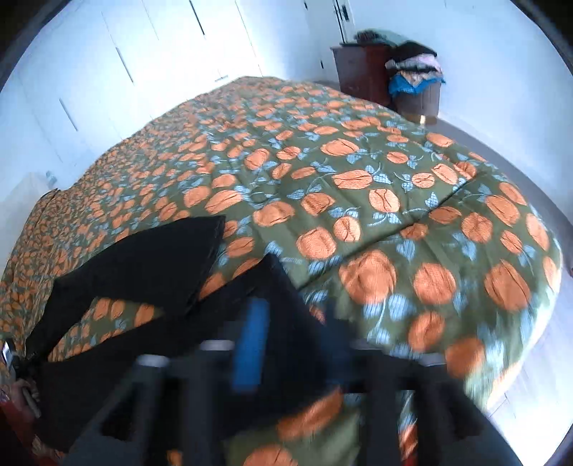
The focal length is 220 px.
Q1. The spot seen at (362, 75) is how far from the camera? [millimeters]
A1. Close to 1182 millimeters.

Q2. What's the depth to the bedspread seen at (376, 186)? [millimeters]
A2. Estimated at 249 millimeters.

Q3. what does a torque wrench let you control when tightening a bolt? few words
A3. How much torque is applied

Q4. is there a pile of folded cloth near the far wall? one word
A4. Yes

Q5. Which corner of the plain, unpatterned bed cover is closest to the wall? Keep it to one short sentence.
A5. The bed cover isn't plain, it has a printed pattern all over it.

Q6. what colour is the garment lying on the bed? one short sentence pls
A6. The garment on the bed is black.

